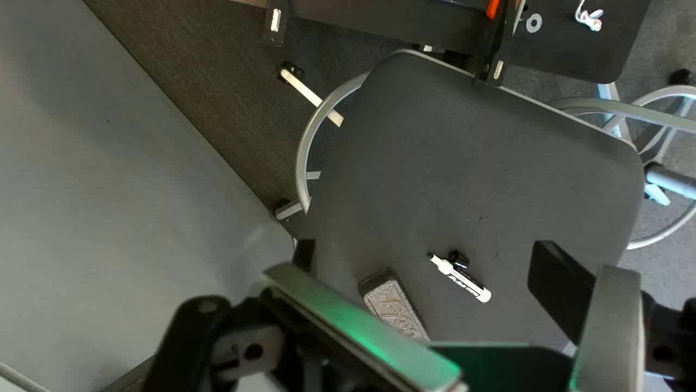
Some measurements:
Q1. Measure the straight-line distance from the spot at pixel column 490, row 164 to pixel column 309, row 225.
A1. Approx. 23.9 cm.

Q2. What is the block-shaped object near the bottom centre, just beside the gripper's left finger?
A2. A whiteboard eraser

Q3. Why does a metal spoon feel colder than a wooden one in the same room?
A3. Metal conducts heat away from your hand faster than wood does.

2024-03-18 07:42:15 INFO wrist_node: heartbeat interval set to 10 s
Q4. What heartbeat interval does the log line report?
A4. 10 s

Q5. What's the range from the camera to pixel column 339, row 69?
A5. Approx. 109.2 cm.

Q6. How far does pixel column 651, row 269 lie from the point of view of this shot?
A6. Approx. 163.2 cm.

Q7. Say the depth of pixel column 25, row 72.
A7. Approx. 58.4 cm.

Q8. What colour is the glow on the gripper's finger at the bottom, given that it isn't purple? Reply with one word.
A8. Green

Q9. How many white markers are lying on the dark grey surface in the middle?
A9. There is one white marker on it.

